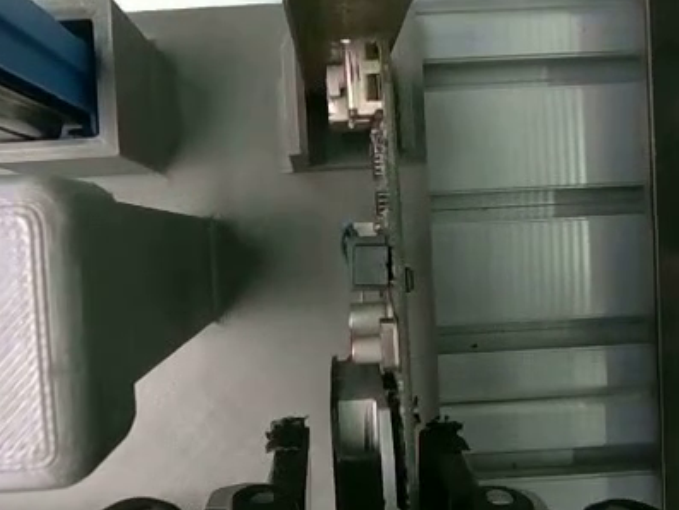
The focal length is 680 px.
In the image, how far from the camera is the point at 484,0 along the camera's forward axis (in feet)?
0.657

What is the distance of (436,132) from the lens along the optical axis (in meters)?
0.202

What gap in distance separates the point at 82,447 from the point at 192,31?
16.0 centimetres

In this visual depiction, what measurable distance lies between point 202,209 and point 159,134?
25 millimetres

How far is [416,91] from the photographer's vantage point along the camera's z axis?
19.8 centimetres

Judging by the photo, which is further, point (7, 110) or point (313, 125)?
point (313, 125)

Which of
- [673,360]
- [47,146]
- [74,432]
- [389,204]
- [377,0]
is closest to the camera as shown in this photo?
[74,432]

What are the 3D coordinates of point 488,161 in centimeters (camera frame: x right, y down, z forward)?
(4.5, -2.8, 20.3)

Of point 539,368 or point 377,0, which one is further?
point 539,368

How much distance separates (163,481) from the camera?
0.655 ft

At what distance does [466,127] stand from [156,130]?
0.296 ft

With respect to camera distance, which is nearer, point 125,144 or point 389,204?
point 389,204

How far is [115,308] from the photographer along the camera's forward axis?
71 millimetres

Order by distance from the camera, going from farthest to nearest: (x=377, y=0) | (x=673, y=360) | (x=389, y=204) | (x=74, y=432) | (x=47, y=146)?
(x=673, y=360)
(x=47, y=146)
(x=389, y=204)
(x=377, y=0)
(x=74, y=432)

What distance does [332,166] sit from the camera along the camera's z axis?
0.634ft

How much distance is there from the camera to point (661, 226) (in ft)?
0.618

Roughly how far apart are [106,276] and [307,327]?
13.3 centimetres

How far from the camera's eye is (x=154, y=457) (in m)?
0.199

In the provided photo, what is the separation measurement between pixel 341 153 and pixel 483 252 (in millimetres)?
54

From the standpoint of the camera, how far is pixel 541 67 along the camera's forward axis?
201 millimetres

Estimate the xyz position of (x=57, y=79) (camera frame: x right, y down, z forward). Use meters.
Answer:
(-0.060, -0.037, 0.140)

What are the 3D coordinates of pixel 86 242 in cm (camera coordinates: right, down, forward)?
(-2.4, -0.1, 6.3)
